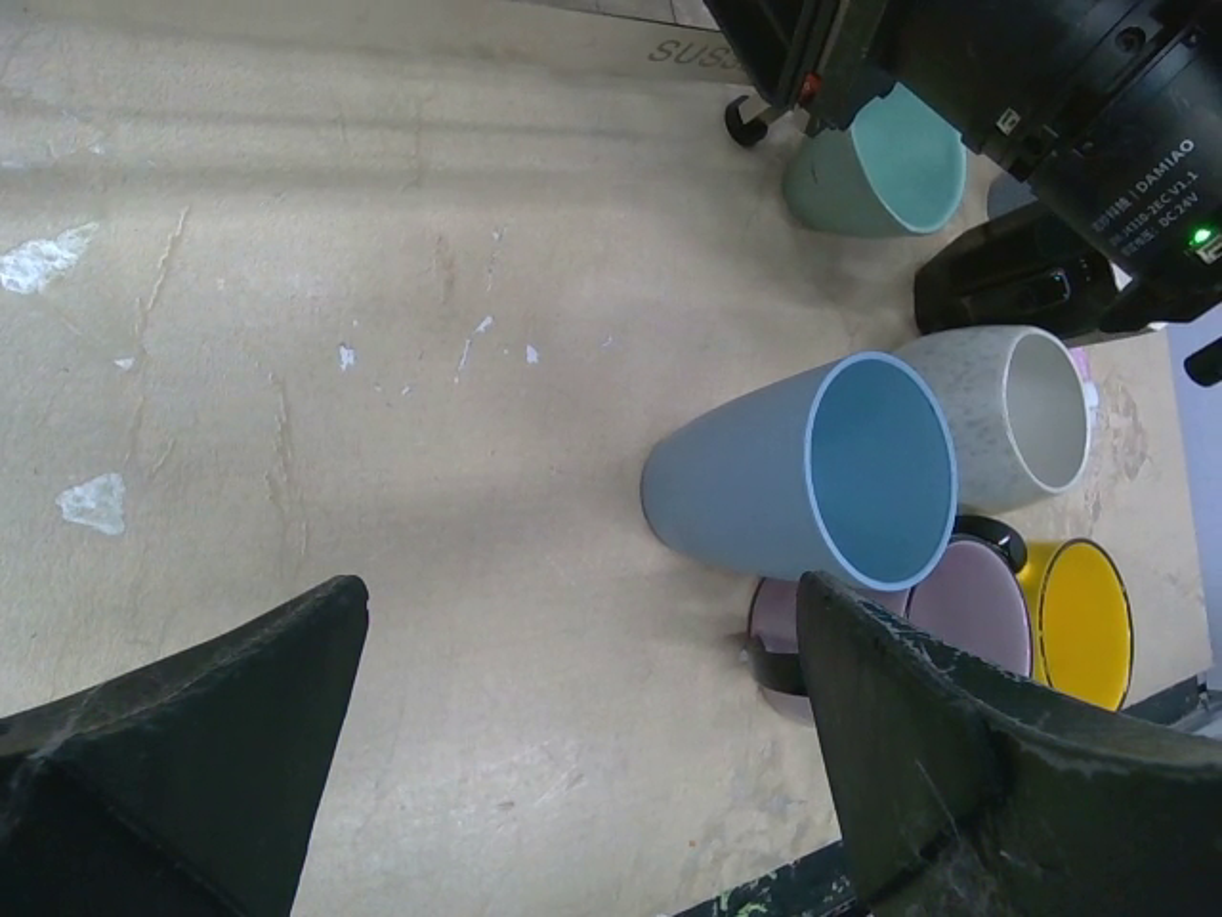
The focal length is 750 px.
| the blue cup at (825, 469) max extent (inches) | 4.7 |
| object width the blue cup at (825, 469) (inches) | 2.6 |
| the blue cup at (825, 469) observed depth (inches) | 11.9 |
